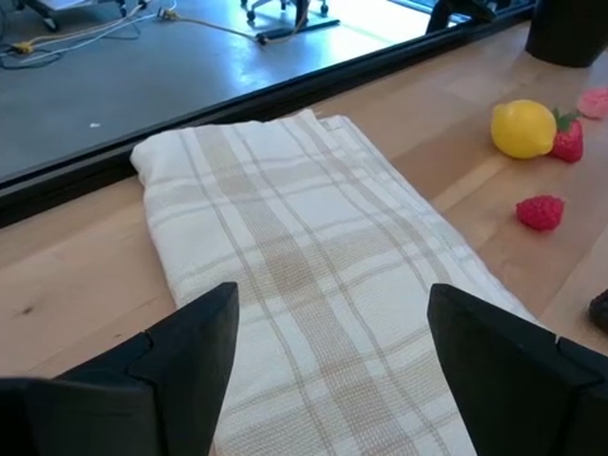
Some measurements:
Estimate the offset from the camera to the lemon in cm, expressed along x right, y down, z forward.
(18.2, -8.6, 32.1)
